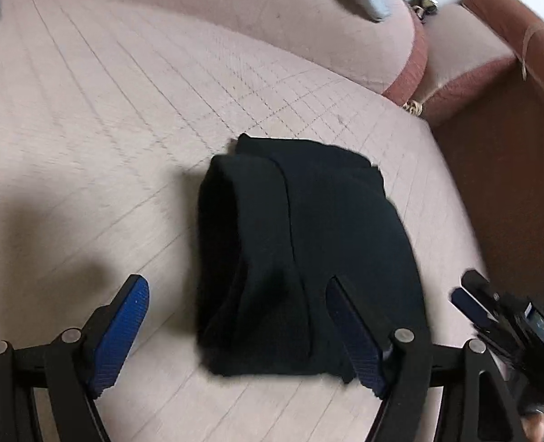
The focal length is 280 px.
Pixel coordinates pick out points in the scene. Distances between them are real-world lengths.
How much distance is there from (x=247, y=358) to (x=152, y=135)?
18.4 centimetres

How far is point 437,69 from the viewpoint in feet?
1.721

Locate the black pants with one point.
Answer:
(308,253)

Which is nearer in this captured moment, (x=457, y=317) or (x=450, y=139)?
(x=457, y=317)

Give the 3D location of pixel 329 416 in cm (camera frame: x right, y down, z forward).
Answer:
(5.2, 15.9, 18.2)

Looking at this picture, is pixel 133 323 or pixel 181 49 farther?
pixel 181 49

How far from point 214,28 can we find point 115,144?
0.904 feet

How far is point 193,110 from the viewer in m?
0.241

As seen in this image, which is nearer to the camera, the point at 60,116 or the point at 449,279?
the point at 60,116

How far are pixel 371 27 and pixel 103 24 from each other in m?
0.452

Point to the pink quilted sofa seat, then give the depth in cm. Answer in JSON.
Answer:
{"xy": [59, 125], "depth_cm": 16.5}

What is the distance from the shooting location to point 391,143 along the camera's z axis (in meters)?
0.426

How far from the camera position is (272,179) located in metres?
0.170

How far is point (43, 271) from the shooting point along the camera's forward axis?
0.126 m

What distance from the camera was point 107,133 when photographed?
186 mm

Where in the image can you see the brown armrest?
[511, 169]

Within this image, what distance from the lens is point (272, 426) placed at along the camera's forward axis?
15.9 cm

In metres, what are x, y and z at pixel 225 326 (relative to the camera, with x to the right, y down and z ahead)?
(-0.023, 0.054, 0.133)

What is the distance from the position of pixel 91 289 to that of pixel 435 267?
0.398 metres

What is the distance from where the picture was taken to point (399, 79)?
0.507 m
